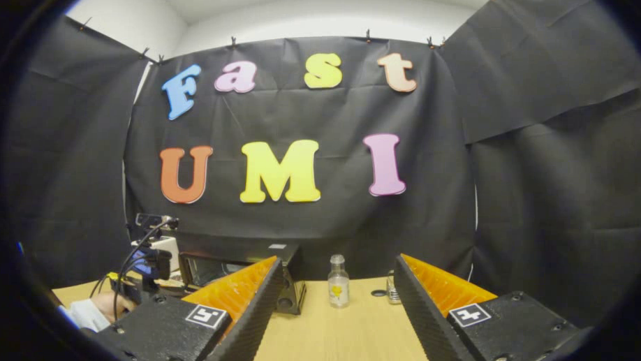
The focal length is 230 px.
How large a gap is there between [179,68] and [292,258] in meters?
1.383

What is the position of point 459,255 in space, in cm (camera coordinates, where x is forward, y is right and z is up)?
(88.3, 66.0, -42.0)

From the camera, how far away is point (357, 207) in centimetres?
94.7

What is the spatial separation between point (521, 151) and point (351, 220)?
2.580ft

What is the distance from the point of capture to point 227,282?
4.34 inches

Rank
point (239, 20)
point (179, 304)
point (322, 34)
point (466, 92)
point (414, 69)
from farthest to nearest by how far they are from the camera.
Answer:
point (239, 20) > point (322, 34) > point (414, 69) > point (466, 92) > point (179, 304)

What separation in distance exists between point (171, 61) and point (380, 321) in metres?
1.839

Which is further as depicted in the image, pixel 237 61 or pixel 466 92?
pixel 237 61

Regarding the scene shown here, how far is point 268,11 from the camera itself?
1.410 m

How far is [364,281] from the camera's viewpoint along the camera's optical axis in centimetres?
78.5

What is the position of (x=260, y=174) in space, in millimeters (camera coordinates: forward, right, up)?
(980, -270, 27)

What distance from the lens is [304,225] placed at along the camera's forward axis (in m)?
0.945

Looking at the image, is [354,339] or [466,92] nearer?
[354,339]

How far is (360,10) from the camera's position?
1334 millimetres

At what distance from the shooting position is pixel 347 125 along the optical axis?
3.250 feet

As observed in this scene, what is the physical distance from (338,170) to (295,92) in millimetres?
487

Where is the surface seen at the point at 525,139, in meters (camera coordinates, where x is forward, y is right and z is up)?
(0.569, 0.766, 0.168)

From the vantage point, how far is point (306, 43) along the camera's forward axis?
3.490 ft

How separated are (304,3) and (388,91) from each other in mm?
1381

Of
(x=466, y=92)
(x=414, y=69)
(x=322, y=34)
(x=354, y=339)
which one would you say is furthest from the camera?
(x=322, y=34)

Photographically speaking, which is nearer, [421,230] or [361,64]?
[421,230]

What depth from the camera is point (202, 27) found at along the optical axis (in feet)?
4.902

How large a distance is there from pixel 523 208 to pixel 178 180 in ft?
4.956
